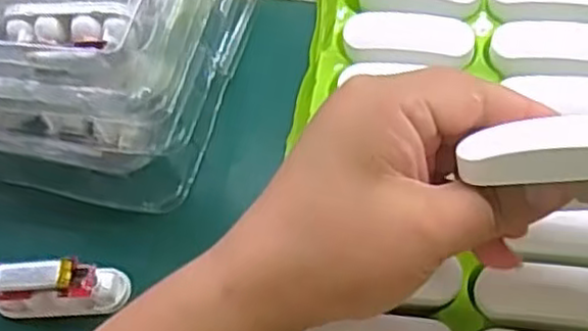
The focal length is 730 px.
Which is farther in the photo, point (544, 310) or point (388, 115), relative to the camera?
point (544, 310)

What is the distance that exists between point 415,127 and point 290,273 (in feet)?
0.210

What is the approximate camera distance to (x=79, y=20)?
0.344 meters

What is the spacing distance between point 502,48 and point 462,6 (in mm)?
34

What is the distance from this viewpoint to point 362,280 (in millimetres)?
232

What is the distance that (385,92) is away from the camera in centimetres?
24.1

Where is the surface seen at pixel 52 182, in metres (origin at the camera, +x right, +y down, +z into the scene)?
(-0.123, 0.009, 0.392)

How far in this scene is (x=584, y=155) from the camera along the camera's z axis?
0.223 metres

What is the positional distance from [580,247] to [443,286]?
6.4 cm

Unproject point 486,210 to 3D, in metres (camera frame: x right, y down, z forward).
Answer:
(0.064, 0.015, 0.239)

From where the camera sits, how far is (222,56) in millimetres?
402

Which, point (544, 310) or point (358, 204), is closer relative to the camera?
point (358, 204)

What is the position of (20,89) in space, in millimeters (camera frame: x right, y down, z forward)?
(-132, -37, 374)

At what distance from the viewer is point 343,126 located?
23.8 centimetres

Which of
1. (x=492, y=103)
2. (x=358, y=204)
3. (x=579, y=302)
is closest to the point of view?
(x=358, y=204)

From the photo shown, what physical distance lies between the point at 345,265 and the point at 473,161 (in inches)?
2.15

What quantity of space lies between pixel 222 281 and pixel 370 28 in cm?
17.3

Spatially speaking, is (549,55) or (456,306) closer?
(456,306)

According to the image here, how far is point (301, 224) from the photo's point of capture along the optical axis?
0.776ft

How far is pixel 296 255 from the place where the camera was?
9.26 inches

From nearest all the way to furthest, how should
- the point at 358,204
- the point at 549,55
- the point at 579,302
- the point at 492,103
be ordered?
the point at 358,204
the point at 492,103
the point at 579,302
the point at 549,55

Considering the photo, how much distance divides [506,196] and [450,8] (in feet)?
0.525

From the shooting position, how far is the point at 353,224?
0.760 ft
